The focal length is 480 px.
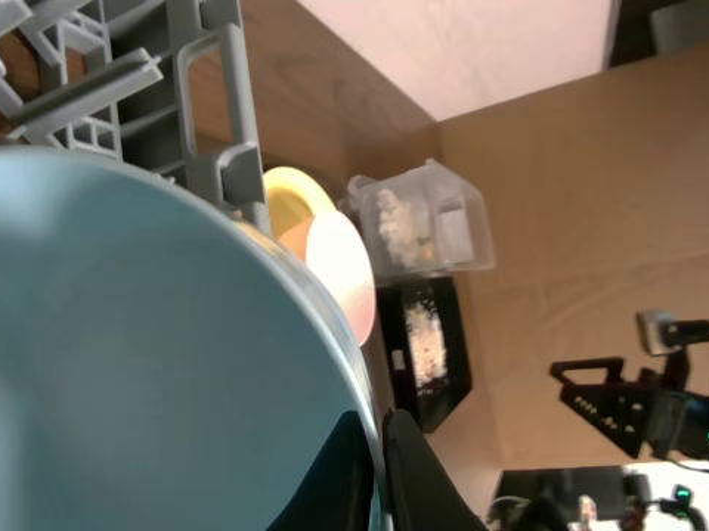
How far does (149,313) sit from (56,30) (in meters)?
0.212

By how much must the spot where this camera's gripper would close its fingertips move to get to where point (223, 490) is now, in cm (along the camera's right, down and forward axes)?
(-3.5, 2.4, 2.8)

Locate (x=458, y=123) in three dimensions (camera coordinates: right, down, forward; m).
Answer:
(0.237, -0.324, 1.085)

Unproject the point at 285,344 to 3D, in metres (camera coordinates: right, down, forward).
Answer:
(-0.016, 0.018, 0.109)

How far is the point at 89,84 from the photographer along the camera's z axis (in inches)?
8.02

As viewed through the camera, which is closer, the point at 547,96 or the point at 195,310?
the point at 195,310

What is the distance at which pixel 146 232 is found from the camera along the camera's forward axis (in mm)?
101

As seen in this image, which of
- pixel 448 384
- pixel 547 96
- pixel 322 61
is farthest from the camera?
pixel 547 96

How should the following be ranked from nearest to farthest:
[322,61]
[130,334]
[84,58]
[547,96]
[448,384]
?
[130,334] < [84,58] < [322,61] < [448,384] < [547,96]

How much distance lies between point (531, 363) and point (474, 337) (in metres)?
0.138

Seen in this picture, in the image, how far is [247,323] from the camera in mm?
110

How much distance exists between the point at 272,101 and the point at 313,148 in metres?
0.075

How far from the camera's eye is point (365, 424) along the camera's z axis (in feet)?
0.254

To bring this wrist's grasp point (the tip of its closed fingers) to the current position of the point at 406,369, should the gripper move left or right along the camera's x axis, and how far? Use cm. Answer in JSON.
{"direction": "right", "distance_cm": 5.9}

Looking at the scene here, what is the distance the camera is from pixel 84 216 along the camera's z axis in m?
0.097

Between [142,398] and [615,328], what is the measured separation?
3.492 feet

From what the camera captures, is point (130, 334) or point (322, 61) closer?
point (130, 334)

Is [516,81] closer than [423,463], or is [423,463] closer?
[423,463]

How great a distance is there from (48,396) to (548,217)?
3.427 feet

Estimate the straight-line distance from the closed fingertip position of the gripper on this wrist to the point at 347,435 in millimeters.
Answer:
18

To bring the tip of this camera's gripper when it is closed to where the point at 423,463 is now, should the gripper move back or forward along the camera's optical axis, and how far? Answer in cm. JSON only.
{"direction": "back", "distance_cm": 2.6}

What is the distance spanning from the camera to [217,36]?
0.808 feet

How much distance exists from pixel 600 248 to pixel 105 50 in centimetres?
98.1

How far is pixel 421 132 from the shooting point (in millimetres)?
953

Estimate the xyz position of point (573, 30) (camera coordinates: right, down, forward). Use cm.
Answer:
(35.9, -38.6, 77.1)

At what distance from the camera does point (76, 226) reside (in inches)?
3.91

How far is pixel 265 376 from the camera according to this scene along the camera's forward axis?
114mm
